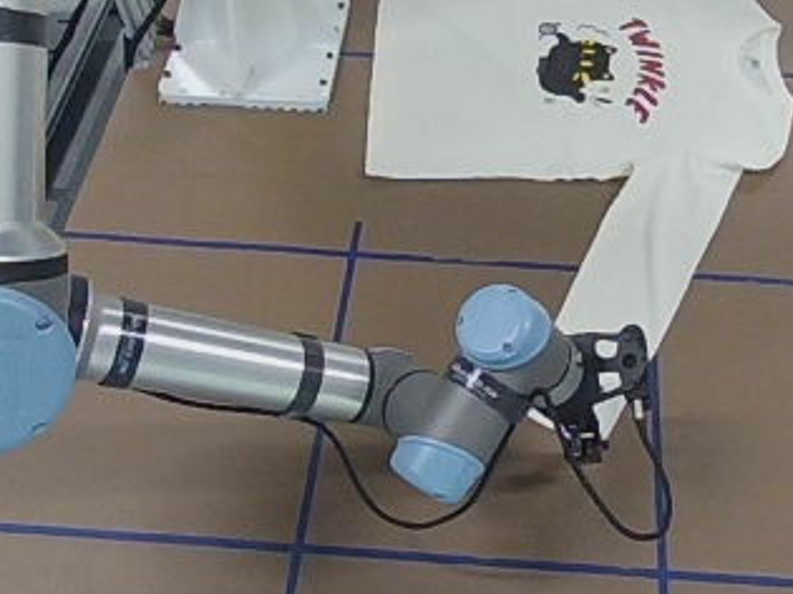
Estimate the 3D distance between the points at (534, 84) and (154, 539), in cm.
85.2
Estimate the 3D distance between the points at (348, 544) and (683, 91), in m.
0.849
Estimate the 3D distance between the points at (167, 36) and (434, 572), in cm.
94.8
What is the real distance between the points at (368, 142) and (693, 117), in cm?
48.9
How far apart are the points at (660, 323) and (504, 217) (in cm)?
26.3
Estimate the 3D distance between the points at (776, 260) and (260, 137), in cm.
75.9
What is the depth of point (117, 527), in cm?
103.5
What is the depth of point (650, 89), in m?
1.442
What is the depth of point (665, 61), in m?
1.468
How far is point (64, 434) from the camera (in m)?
1.104
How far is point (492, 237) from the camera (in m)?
1.270
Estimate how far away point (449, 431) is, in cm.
80.8
